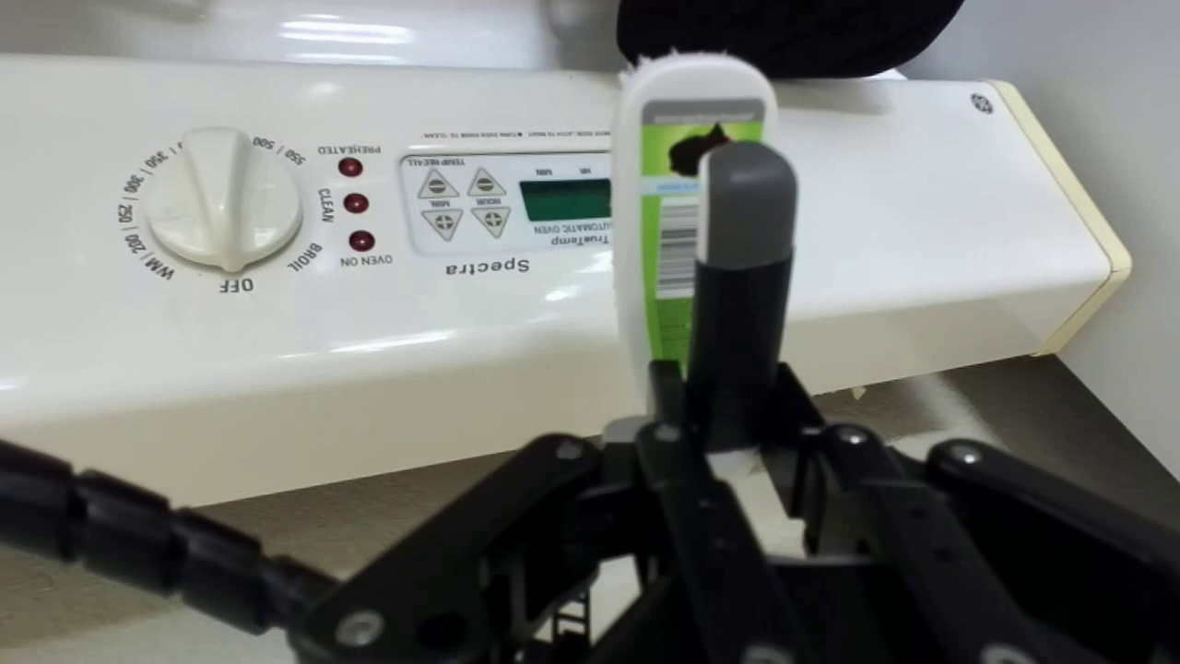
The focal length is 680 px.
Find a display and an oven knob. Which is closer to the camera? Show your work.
Display: pixel (559, 199), depth ~ 29.9 cm
Oven knob: pixel (223, 210), depth ~ 22.5 cm
Depths: 22.5 < 29.9
Answer: oven knob
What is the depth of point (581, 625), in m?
0.392
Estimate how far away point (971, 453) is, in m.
0.119
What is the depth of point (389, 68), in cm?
30.3
